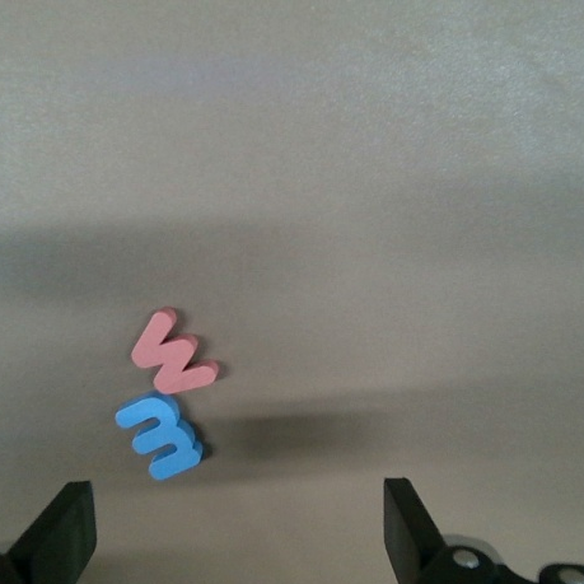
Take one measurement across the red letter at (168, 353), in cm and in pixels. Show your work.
True span ≈ 3.2 cm
Edges: (146, 326), (196, 387)
Span in pixels = √((196 - 146)² + (387 - 326)²) = 79 px
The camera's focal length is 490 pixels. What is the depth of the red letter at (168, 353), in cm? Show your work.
Depth = focal length · true span / span in pixels = 490 · 3.2 / 79 = 19.8 cm
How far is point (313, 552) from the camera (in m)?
0.230
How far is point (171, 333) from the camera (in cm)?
20.1
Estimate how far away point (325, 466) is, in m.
0.217
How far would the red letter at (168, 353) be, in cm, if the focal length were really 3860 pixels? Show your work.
Depth = focal length · true span / span in pixels = 3860 · 3.2 / 79 = 156.4 cm
